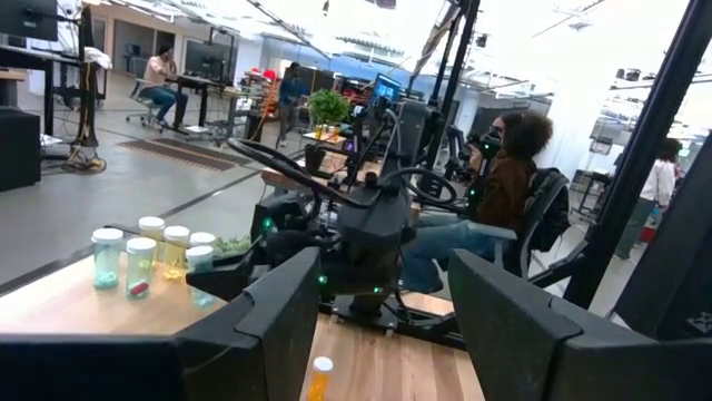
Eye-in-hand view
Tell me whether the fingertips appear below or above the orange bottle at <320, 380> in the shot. above
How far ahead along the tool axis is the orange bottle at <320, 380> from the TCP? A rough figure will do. about 10 inches
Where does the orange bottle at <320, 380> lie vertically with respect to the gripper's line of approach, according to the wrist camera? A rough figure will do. down: 13 inches
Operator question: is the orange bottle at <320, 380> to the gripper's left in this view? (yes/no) yes
